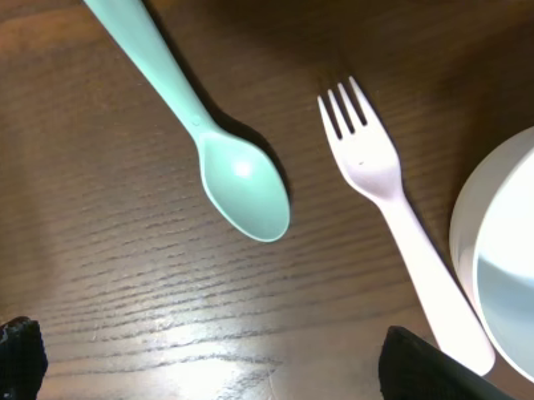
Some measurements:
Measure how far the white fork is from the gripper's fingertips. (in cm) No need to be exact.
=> 14 cm
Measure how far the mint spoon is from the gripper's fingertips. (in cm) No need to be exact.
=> 11 cm
